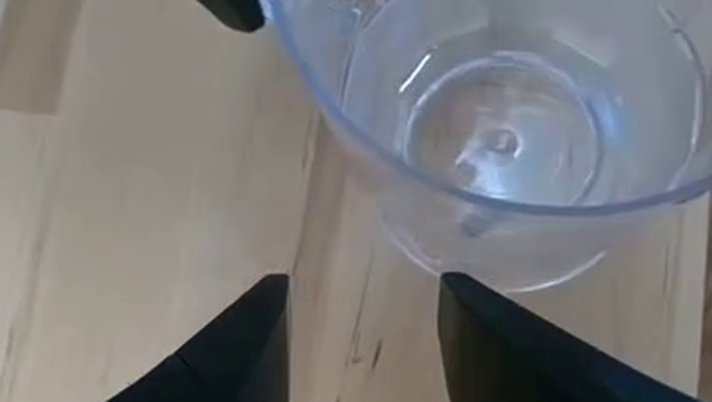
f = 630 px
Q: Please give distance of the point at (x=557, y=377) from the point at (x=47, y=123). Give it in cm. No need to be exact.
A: 17
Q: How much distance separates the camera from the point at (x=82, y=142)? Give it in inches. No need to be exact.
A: 7
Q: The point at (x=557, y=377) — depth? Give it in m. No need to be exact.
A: 0.07
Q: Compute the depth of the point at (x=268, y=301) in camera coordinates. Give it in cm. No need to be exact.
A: 9
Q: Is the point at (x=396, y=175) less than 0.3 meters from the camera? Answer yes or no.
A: Yes
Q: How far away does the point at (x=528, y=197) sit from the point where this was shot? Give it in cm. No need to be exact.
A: 16
